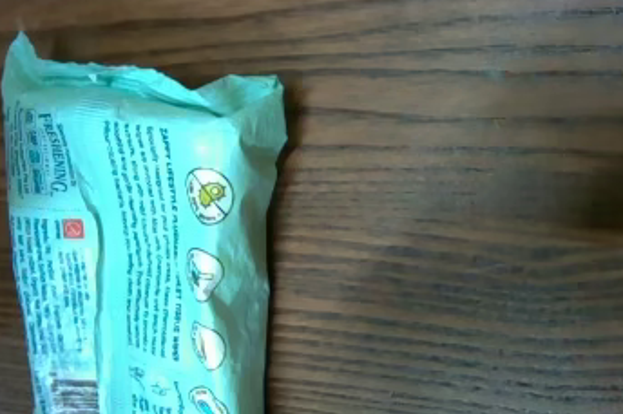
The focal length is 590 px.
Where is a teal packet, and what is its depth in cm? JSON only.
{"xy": [140, 156], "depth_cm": 13.4}
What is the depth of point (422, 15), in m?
0.133
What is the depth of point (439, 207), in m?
0.141
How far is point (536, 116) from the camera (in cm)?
13.0
